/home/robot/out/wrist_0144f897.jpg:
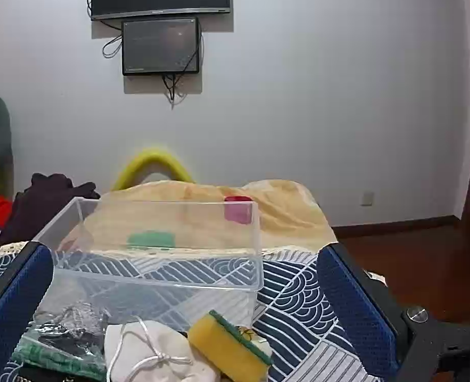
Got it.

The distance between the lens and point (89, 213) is forty-one centimetres.
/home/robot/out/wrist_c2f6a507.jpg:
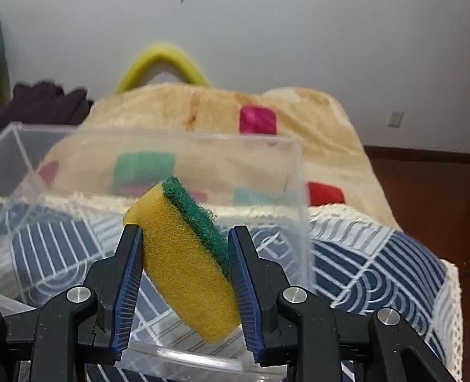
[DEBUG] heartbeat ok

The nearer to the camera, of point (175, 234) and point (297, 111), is point (175, 234).
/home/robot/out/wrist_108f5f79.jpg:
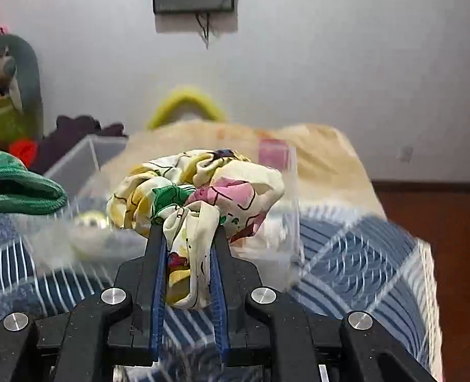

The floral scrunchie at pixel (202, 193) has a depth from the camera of twelve centimetres.
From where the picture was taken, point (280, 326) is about seven centimetres away.
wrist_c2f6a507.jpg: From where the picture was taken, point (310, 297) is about eight centimetres away.
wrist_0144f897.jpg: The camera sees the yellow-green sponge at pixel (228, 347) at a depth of twenty-two centimetres.
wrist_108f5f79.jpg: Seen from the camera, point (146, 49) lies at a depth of one hundred forty-five centimetres.
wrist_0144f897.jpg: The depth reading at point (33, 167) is one hundred sixty centimetres.
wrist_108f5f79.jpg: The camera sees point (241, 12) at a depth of one hundred thirty-five centimetres.
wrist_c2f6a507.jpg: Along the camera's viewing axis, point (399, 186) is one hundred fifty-six centimetres out.
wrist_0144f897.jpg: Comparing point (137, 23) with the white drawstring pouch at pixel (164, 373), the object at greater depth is point (137, 23).
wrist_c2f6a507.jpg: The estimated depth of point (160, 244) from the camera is twelve centimetres.
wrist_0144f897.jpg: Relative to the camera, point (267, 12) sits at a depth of one hundred forty-four centimetres.
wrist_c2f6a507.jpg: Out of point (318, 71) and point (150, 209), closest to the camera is point (150, 209).
